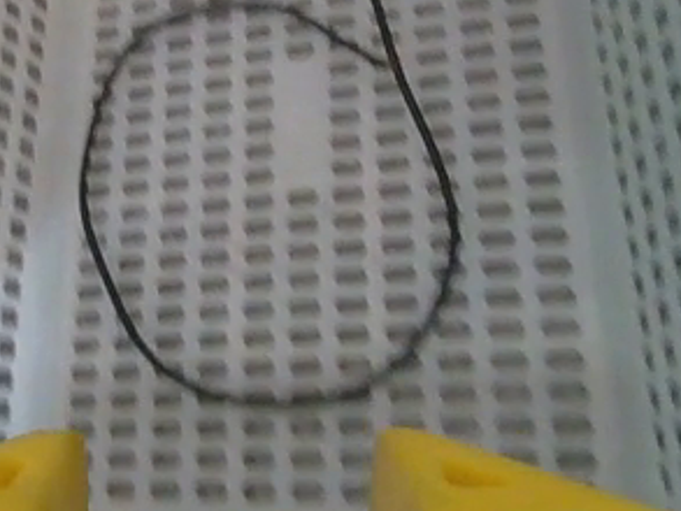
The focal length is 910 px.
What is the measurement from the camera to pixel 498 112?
308mm

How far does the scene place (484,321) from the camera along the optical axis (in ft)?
0.96

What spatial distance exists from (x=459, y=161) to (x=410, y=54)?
0.04 meters

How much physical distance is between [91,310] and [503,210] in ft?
0.48

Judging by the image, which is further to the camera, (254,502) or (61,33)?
(61,33)

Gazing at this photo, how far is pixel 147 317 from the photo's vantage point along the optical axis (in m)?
0.32

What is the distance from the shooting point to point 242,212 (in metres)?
0.32

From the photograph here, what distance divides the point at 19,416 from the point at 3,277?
1.87 inches

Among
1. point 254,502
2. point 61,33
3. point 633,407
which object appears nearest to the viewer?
point 633,407

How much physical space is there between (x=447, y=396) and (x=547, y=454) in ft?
0.10

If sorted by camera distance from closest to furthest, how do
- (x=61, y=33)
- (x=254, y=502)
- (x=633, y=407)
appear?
(x=633, y=407) → (x=254, y=502) → (x=61, y=33)

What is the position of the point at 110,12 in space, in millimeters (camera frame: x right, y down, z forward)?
(-93, -98, 352)

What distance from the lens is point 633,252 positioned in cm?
27.8

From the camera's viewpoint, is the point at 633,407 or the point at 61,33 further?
the point at 61,33

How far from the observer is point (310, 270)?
309mm

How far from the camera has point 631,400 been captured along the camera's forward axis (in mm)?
276

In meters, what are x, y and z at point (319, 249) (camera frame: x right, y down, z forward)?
(-0.008, -0.002, 0.310)

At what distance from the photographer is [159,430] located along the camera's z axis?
1.005ft

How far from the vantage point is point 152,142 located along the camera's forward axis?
332 millimetres

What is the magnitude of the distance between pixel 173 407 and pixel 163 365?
0.01 metres

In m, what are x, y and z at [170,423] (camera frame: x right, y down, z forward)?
(-0.057, 0.055, 0.306)

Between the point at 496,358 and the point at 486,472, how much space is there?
20.9cm
